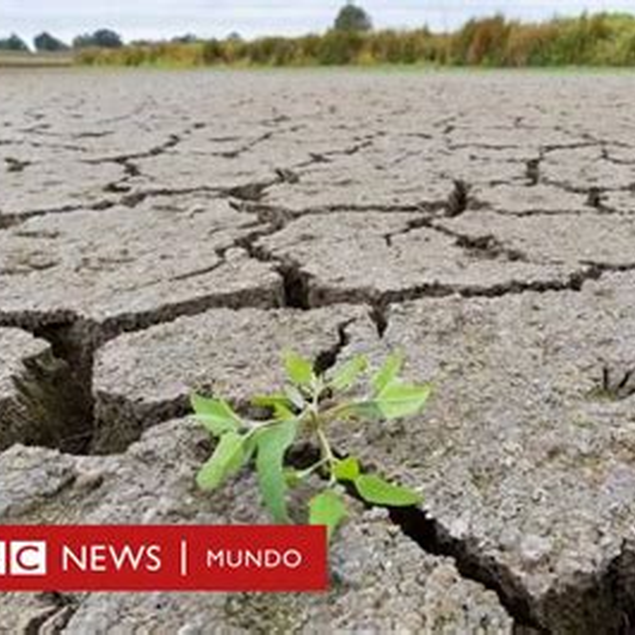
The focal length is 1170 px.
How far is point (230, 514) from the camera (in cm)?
67.6
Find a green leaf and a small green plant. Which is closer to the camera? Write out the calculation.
Green leaf: pixel (275, 466), depth: about 65.3 cm
Small green plant: pixel (309, 423), depth: about 75.0 cm
Compare the depths: 65.3 < 75.0
Closer: green leaf
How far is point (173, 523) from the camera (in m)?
0.669
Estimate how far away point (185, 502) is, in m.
0.688
